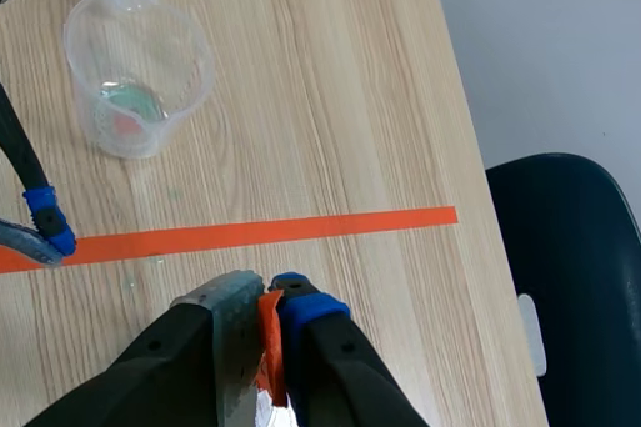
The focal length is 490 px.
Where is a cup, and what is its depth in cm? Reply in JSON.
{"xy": [140, 61], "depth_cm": 40.7}
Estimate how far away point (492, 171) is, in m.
0.63
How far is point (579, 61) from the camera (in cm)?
92.3
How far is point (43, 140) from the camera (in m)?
0.36
